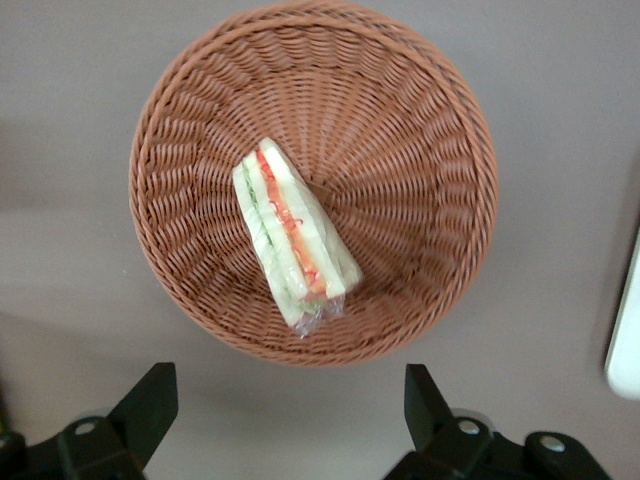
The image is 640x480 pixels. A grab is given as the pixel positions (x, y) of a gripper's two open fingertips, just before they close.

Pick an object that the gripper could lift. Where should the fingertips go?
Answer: [[252, 287], [348, 234]]

